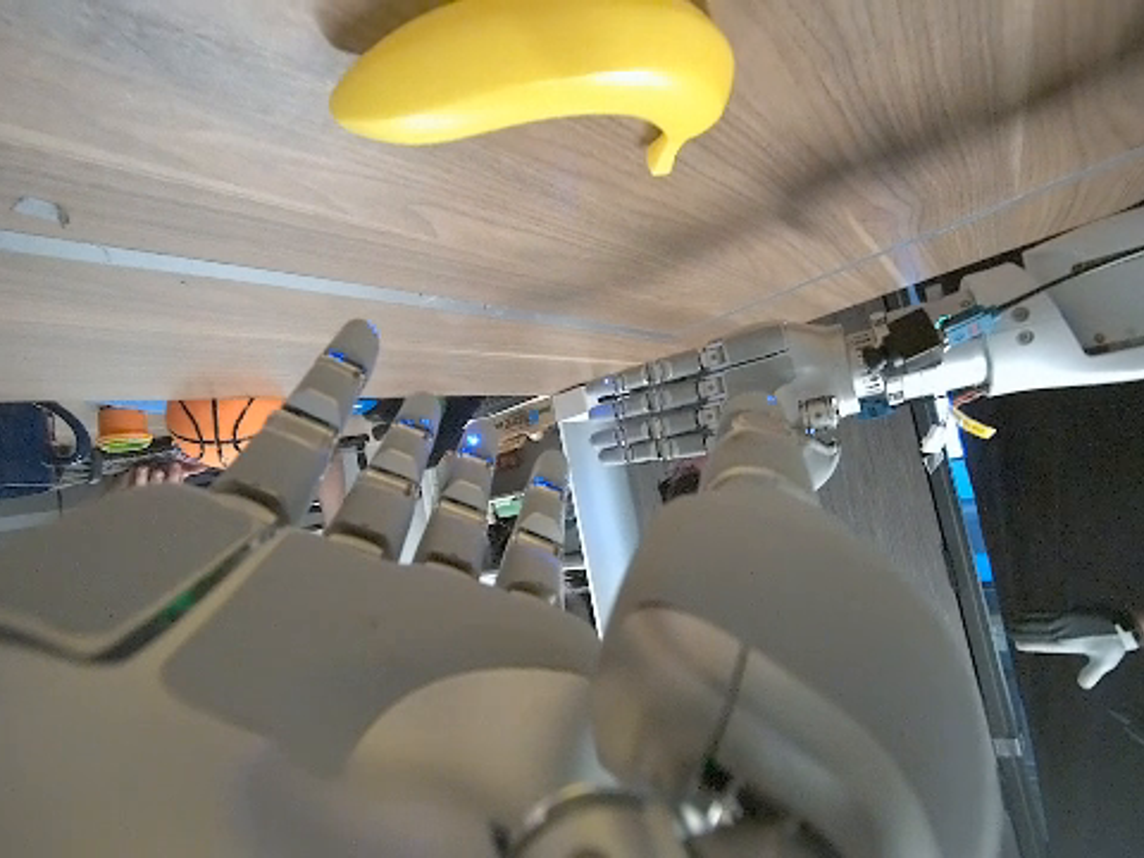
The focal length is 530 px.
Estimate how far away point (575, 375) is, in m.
0.816
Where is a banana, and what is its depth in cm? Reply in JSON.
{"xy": [527, 79], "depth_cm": 17.3}
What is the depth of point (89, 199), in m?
0.225
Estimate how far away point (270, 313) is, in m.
0.369
